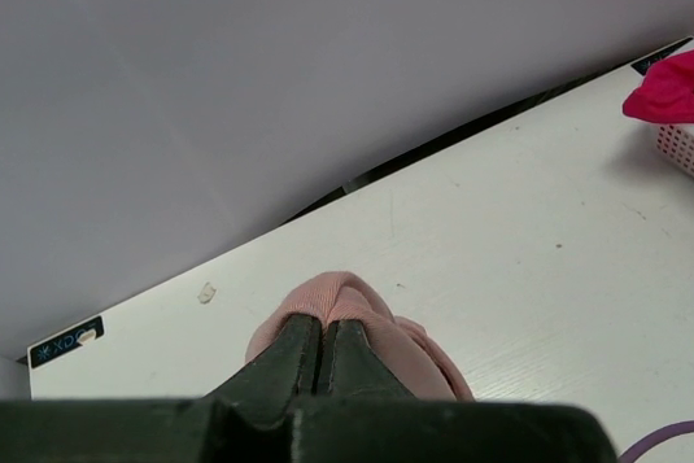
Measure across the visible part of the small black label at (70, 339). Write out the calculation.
Physical span: about 11.5 cm
Opposite edges: (29, 359), (103, 324)
Span in the image = sqrt((103 - 29)^2 + (359 - 324)^2) = 82 px
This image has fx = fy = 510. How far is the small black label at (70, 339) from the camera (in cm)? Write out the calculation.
Depth = focal length * physical span / span in the image = 510 * 11.5 / 82 = 71.5 cm
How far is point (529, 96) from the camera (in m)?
0.779
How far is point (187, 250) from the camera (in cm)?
72.4
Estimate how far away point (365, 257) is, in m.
0.690
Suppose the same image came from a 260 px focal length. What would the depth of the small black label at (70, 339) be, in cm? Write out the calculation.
Depth = focal length * physical span / span in the image = 260 * 11.5 / 82 = 36.5 cm
